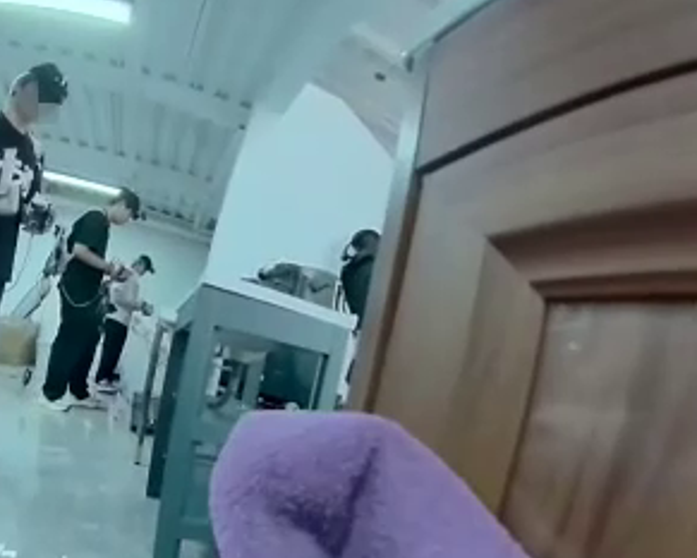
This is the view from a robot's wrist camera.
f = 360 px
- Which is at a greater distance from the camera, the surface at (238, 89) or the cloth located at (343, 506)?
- the surface at (238, 89)
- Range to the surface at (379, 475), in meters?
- 0.084 meters
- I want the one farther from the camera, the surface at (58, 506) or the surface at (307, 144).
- the surface at (307, 144)
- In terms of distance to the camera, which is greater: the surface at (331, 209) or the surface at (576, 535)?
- the surface at (331, 209)
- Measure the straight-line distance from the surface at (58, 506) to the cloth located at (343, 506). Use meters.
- 1.362 meters
